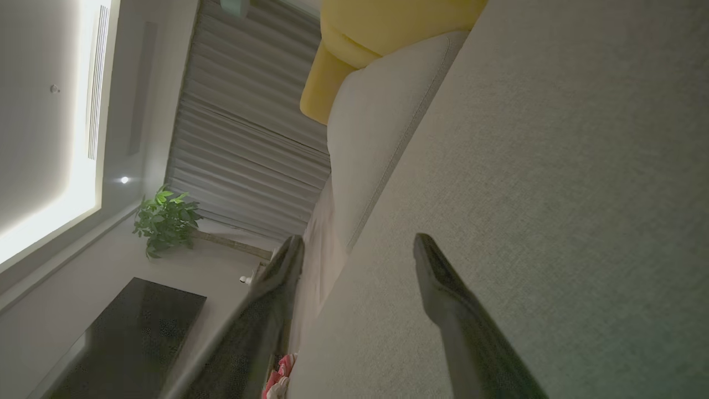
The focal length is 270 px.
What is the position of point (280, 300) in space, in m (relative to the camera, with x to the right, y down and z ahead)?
(-0.022, 0.023, 0.080)

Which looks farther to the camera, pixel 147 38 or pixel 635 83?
pixel 147 38

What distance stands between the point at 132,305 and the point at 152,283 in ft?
0.972

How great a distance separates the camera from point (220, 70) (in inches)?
127.18

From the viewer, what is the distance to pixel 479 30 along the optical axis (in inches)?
12.54

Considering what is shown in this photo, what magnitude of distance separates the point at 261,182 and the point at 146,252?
64.12 inches

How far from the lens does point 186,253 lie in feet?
10.795

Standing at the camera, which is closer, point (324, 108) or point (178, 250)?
point (324, 108)

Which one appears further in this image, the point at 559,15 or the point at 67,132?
the point at 67,132

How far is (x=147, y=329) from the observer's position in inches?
89.55

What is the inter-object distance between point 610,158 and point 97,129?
140.54 inches

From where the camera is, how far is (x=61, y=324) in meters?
2.118

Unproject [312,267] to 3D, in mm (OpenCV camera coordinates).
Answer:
(-425, 460, 2712)

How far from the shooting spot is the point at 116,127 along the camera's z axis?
2850mm

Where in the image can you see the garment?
[279, 377]

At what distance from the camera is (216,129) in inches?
138.82

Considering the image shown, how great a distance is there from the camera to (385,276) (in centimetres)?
29.3

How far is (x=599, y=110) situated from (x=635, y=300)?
0.102 meters
